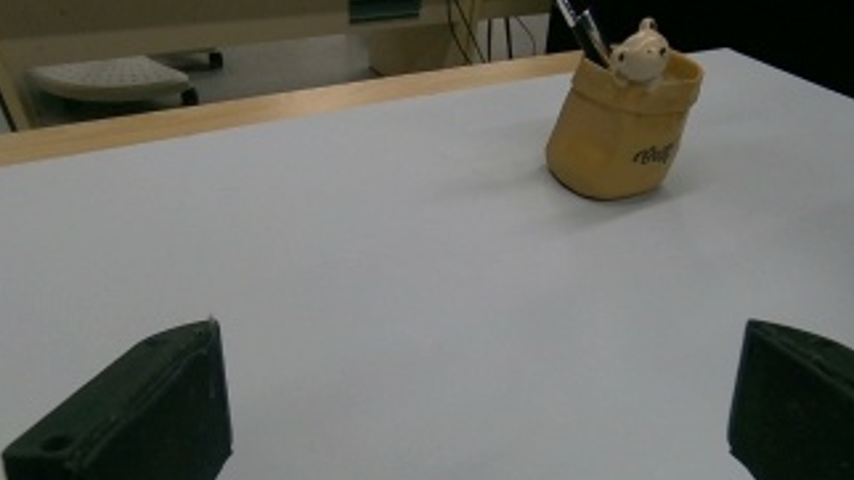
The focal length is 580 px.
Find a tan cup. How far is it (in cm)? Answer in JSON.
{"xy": [619, 123], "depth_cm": 34.2}
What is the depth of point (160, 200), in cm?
33.9
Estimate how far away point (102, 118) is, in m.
1.727
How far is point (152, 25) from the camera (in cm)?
128.5
